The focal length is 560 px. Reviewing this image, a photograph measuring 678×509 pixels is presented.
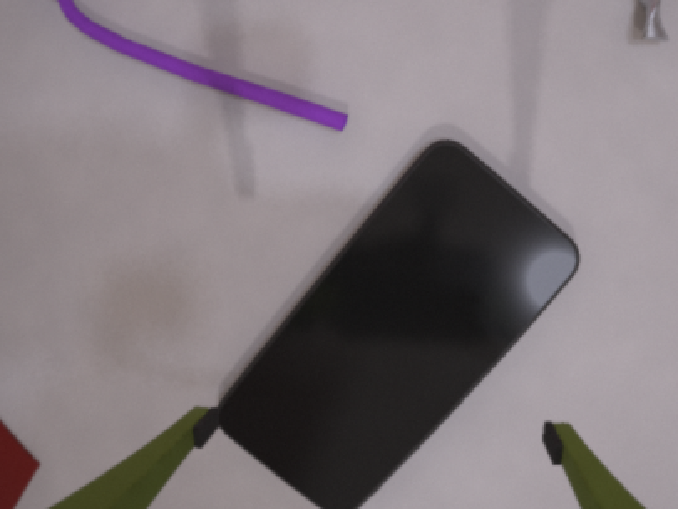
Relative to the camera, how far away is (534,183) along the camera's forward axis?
188mm

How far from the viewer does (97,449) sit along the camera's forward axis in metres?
0.231

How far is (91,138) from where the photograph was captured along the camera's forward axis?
216 millimetres

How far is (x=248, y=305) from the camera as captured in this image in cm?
21.1

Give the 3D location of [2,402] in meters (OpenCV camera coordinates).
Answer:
(-0.168, 0.072, 0.239)

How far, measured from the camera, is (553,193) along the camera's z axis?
0.616 feet

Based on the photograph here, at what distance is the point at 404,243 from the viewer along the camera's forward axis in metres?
0.190

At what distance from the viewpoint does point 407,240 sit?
190 mm

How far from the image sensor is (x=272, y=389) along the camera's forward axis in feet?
0.669

